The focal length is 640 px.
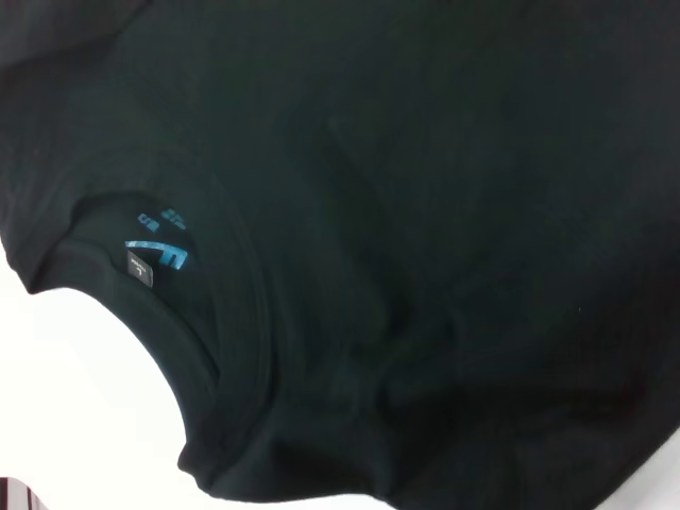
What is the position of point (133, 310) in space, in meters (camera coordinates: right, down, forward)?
(-0.089, 0.023, 0.270)

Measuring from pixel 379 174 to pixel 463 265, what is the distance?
0.04 m

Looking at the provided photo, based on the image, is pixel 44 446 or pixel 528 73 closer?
pixel 528 73

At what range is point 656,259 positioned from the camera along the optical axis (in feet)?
0.59

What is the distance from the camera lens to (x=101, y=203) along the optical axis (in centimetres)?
29.2

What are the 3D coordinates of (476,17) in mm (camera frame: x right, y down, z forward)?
(43, -79, 214)

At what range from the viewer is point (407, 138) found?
0.22m

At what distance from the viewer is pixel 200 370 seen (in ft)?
0.82

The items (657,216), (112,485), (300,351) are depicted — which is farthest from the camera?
(112,485)

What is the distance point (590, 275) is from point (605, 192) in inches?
0.96

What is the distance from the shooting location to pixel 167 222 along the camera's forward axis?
26.7cm

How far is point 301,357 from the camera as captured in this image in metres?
0.23

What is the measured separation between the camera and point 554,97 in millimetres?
199

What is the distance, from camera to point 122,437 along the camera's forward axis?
299 millimetres

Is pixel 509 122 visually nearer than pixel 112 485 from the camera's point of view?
Yes

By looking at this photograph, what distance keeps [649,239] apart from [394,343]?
0.09 meters

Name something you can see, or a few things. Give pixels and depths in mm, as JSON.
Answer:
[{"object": "blue logo", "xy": [179, 256], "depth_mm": 261}, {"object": "collar", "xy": [228, 352], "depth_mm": 244}]
